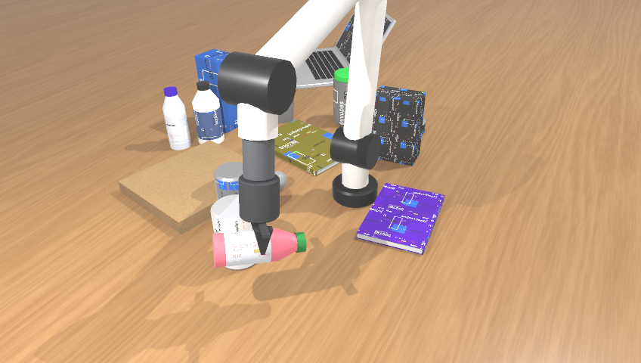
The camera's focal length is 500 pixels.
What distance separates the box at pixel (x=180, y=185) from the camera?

Approximately 1.029m.

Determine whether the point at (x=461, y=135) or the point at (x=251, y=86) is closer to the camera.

The point at (x=251, y=86).

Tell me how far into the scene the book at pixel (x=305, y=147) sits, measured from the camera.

Approximately 1.190m.

